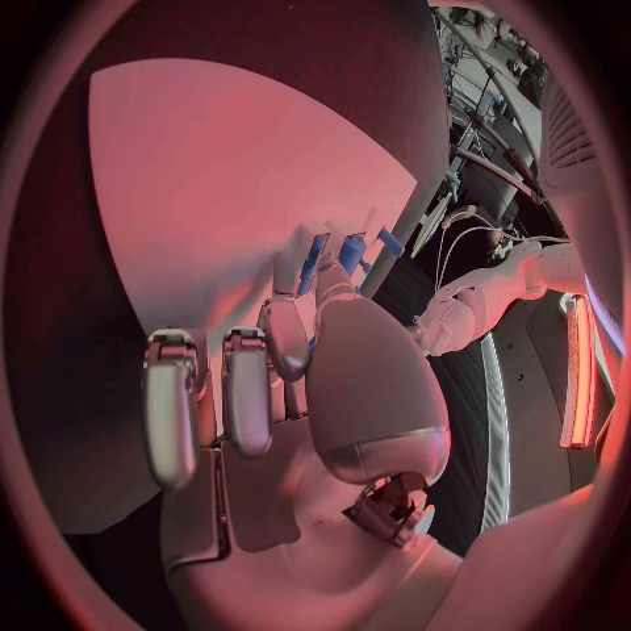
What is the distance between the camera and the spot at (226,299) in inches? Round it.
approx. 4 in
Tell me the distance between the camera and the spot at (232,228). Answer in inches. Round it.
approx. 3 in
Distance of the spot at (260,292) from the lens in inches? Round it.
approx. 5 in
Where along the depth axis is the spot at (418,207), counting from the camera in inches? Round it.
approx. 16 in
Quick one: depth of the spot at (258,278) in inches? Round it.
approx. 5 in
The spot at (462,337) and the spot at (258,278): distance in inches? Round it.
approx. 15 in
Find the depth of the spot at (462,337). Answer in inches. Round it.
approx. 11 in
